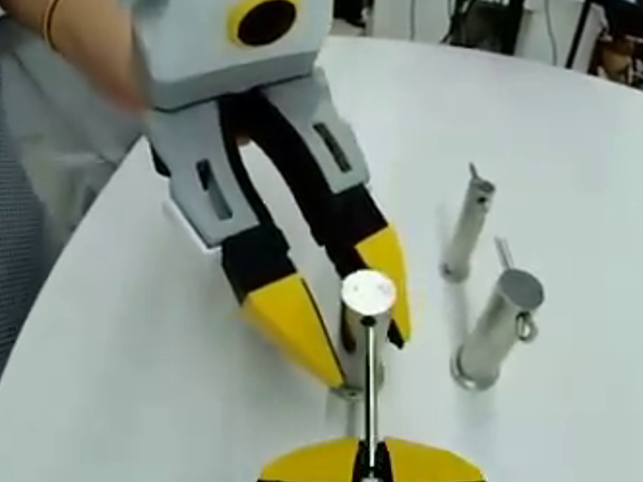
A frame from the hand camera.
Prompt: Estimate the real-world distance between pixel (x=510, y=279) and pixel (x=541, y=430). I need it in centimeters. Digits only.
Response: 8.3

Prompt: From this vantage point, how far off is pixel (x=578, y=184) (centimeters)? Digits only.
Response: 29.8

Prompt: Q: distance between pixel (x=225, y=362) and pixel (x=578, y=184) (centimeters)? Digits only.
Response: 30.7

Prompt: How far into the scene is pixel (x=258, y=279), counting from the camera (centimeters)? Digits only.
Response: 14.5

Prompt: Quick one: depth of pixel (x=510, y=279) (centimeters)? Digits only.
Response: 14.2

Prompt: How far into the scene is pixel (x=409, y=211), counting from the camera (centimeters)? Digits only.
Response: 26.8

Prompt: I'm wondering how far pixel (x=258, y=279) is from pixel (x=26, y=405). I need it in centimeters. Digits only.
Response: 15.5

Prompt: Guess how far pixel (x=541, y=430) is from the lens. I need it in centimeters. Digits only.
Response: 15.8

